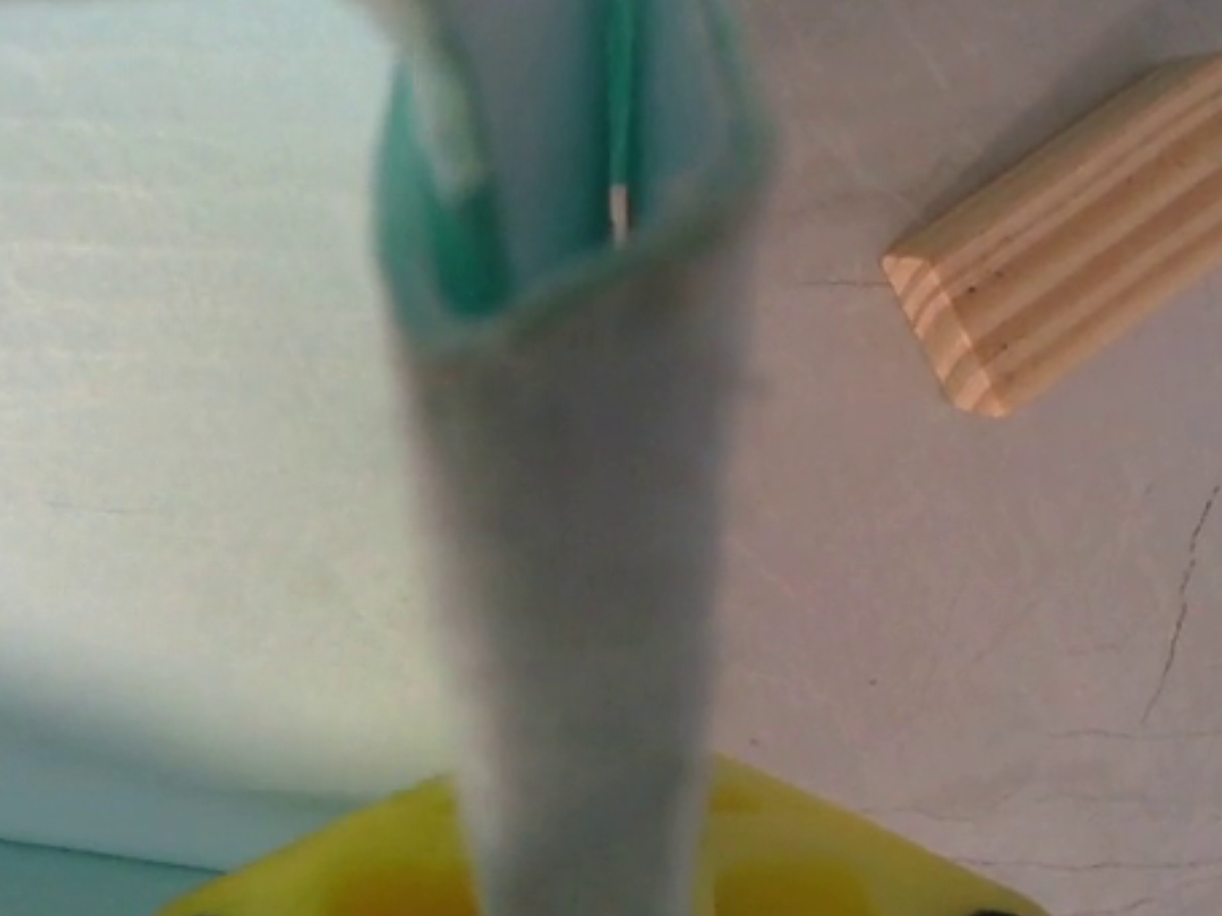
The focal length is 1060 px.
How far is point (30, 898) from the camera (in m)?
0.15
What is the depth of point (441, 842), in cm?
7.3
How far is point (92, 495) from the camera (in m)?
0.14
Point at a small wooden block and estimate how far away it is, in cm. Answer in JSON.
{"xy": [1156, 189], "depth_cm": 16.0}
